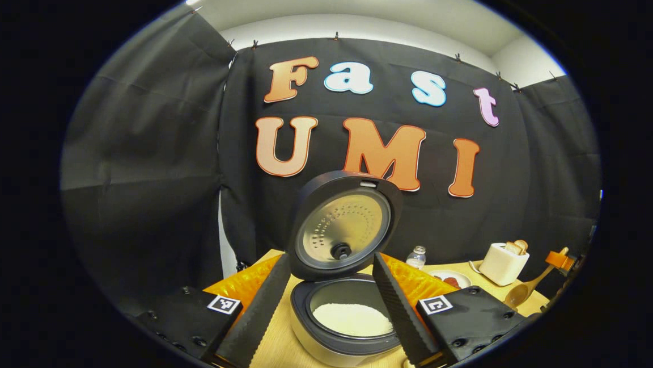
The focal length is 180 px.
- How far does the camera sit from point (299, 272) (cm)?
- Approximately 28.1 centimetres.
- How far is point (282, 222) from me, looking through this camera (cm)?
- Depth: 82.3 centimetres.
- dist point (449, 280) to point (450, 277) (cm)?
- Looks like 3.5 centimetres.
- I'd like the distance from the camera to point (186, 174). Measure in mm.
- Depth: 622 millimetres.
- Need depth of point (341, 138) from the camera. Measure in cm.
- Close to 70.8 centimetres.
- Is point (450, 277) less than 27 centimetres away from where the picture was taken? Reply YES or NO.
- NO
